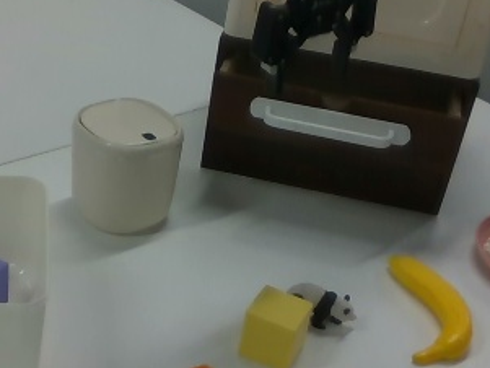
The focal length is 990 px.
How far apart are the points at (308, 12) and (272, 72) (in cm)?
7.4
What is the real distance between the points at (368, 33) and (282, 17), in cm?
13.3
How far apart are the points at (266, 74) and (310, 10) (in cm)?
8.4
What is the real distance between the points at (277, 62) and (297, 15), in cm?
5.4
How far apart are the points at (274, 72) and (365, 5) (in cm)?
12.4
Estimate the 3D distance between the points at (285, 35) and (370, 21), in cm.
10.8
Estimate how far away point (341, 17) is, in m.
1.057
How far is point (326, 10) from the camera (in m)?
1.052
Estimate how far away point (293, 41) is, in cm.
104.8
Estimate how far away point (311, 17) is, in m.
1.043
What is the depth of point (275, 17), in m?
1.019
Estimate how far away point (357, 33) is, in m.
1.103
